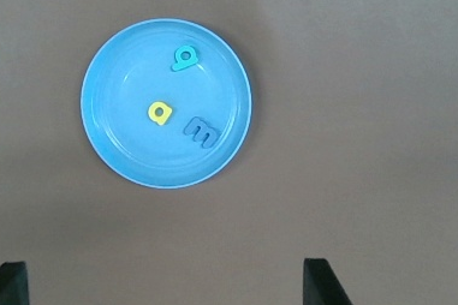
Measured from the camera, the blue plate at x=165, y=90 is 0.55 m away.
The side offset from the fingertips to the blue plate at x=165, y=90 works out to 0.03 m to the left.
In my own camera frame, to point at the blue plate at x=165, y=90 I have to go up.
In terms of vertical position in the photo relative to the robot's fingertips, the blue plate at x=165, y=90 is further up.
